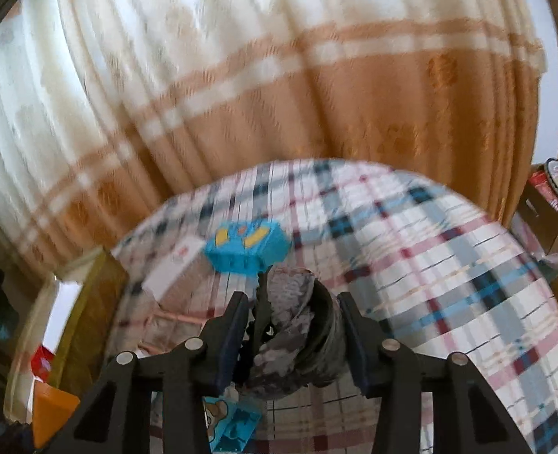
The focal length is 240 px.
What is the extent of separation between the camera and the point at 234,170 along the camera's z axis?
0.407 meters

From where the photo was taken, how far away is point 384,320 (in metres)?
0.130

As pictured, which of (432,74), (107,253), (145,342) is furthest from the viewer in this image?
(432,74)

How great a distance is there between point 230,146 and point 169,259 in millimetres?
232

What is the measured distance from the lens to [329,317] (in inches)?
3.50

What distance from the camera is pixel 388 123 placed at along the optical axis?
0.426m

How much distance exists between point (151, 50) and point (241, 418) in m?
0.473

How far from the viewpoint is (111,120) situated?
342mm

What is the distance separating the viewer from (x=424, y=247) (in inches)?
6.00

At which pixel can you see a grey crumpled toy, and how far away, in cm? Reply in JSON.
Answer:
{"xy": [292, 338], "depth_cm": 8.6}

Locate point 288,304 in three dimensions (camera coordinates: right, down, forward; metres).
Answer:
(0.004, 0.033, 0.099)

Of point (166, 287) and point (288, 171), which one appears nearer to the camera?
point (166, 287)

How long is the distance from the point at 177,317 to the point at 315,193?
0.182 meters

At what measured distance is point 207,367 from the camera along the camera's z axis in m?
0.066

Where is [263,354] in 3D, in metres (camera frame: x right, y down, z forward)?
(-0.006, 0.049, 0.083)

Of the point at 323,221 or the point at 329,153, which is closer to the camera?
the point at 323,221

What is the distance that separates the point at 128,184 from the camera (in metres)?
0.496

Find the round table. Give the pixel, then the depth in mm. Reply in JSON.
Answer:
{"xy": [464, 279], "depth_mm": 119}

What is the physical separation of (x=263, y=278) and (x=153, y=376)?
2.70 inches
